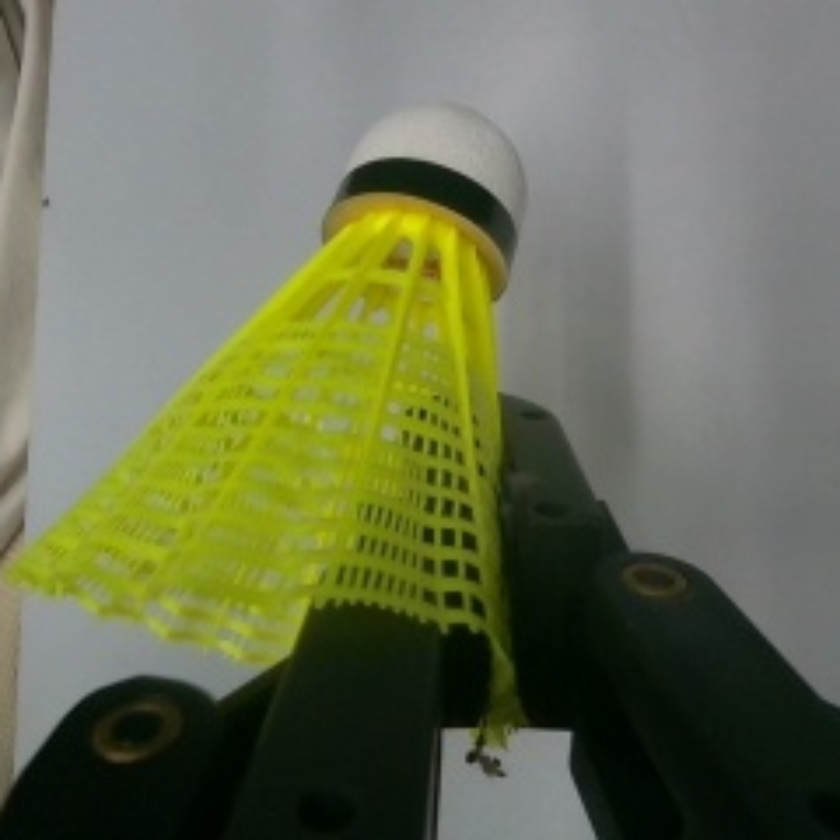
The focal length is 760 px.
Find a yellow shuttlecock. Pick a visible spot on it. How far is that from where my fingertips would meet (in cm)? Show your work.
Where the fingertips would meet: at (457, 463), depth: about 11.2 cm
Yellow shuttlecock: at (299, 495), depth: about 7.3 cm
Ahead = object depth - fingertip depth = 7.3 - 11.2 = -3.9 cm
Right of the fingertips: about -1.8 cm
Down from the fingertips: about 0.1 cm
Total distance = sqrt(ahead^2 + right^2 + down^2) = sqrt((-3.9)^2 + (-1.8)^2 + 0.1^2) = 4.3 cm
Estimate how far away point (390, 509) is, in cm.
7.4
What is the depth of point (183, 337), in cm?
19.2
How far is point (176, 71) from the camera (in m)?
0.200
